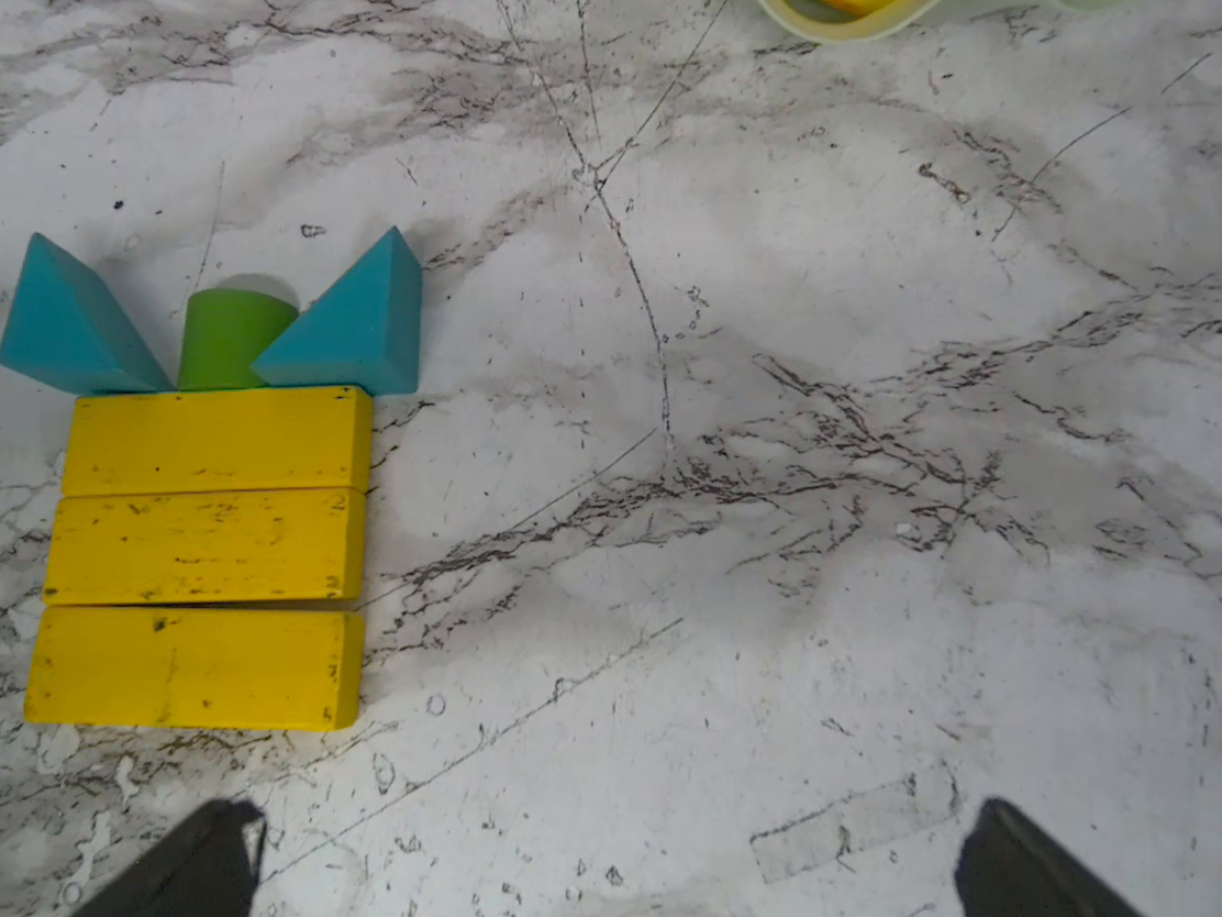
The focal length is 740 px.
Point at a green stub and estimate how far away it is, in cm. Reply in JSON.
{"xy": [236, 322], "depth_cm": 23.5}
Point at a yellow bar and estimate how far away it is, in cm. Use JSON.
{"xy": [126, 665], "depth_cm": 21.0}
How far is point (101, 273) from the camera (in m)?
0.263
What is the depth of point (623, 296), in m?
0.247
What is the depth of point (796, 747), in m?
0.208
